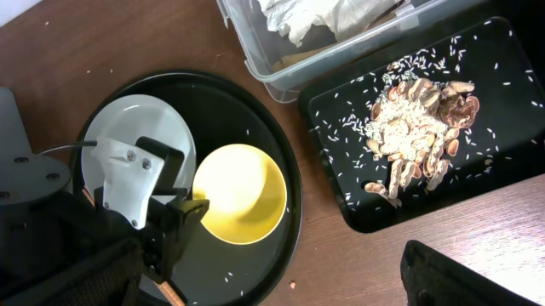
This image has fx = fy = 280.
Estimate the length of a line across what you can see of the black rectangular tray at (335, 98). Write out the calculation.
Actual size ≈ 19.4 cm
Opposite edges: (398, 42), (463, 200)
Size in pixels = sqrt((463 - 398)^2 + (200 - 42)^2) = 171 px
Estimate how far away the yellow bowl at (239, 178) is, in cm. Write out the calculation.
Actual size ≈ 12.5 cm
Opposite edges: (224, 146), (257, 241)
Size in pixels = sqrt((257 - 224)^2 + (241 - 146)^2) = 101 px
Distance = focal length * actual size / size in pixels = 280 * 12.5 / 101 = 34.7 cm
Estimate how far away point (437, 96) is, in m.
0.320
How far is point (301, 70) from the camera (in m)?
0.278
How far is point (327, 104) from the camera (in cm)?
35.8
